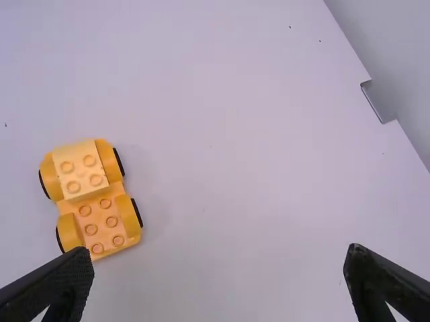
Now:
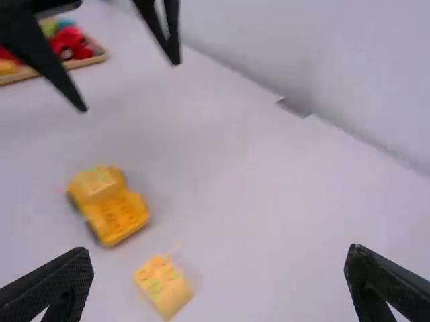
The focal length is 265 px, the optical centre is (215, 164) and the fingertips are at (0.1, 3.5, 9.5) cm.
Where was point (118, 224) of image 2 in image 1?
[98, 243]
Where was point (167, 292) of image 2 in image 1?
out of view
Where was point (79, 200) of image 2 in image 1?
[51, 195]
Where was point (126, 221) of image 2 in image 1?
[110, 241]
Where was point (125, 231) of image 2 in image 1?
[105, 255]
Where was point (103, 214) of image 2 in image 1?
[80, 222]
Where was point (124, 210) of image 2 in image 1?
[110, 224]
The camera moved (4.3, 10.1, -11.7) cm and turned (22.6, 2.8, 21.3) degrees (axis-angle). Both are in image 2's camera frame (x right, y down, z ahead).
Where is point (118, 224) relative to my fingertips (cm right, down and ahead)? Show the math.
Match in image 1: (98, 243)
Lens distortion: small
With the camera's turn undone = (98, 243) rotated by (-22.6, -2.8, -21.3) degrees = (118, 439)
Parallax in y = 439 - 224 = 215 px
Pixels from centre = 439 - 164 = 275 px
Depth = (focal length × move down - pixels from centre × move ahead) / parallax = (265 × 10.1 - 275 × (-11.7)) / 215 = (2676.5 - (-3217.5)) / 215 = 5894 / 215 = 27.4 cm
Right of the camera = (x - centre x) × depth / focal length = (118 - 215) × 27.4 / 265 = -10.0 cm
Down from the camera = (y - centre y) × depth / focal length = (224 - 164) × 27.4 / 265 = 6.2 cm
Offset = (right, down, depth) - fingertips = (-10.0, 6.2, 27.4) - (0.1, 3.5, 9.5) = (-10.1, 2.7, 17.9) cm
If I closed now, would that point be between the fingertips? no
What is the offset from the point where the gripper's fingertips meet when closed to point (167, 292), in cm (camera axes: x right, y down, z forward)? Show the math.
Match in image 1: out of view, so can't triangulate
Depth ≈ 23.3 cm
Right of the camera ≈ -4.3 cm
Down from the camera ≈ 11.4 cm
Offset = (right, down, depth) - fingertips = (-4.3, 11.4, 23.3) - (0.1, 3.5, 9.5) = (-4.4, 7.9, 13.8) cm
If I closed now, would that point be between the fingertips? no
